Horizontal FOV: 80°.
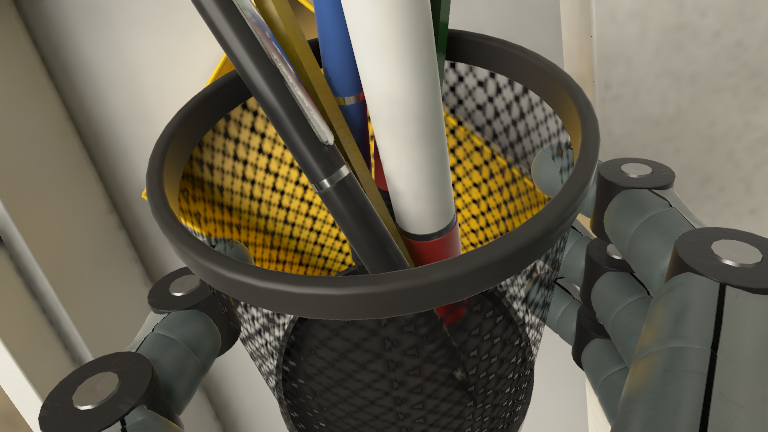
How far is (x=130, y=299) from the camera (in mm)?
324

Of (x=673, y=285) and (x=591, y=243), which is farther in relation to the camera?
(x=591, y=243)

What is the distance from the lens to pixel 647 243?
0.075m

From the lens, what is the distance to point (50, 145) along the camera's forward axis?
0.281m

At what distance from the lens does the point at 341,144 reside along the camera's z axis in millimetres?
112

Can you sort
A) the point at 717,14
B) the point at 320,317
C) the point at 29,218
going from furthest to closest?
the point at 29,218 > the point at 717,14 > the point at 320,317

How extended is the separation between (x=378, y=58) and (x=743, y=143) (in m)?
0.140

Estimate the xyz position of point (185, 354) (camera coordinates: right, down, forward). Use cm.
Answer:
(-3.9, 2.7, 9.0)

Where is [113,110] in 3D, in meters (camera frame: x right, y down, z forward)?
(-0.177, -0.069, 0.299)

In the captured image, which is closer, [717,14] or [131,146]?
[717,14]

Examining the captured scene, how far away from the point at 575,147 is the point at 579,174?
0.59 inches

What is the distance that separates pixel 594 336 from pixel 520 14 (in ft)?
0.733

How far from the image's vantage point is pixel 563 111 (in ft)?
0.293

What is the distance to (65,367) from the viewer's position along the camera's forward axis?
0.274 meters

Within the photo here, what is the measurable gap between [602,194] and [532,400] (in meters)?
0.349

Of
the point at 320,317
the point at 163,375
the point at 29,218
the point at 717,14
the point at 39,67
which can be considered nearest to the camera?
the point at 320,317

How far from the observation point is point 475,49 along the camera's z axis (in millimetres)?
108

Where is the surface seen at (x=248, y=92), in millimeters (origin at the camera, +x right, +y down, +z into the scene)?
(-32, -29, 109)

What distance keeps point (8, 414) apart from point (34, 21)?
5.629 ft

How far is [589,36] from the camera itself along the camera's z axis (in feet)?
0.478

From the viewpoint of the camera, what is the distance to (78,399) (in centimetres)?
7.6

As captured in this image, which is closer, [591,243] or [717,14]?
[591,243]

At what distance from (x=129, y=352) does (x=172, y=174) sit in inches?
1.34
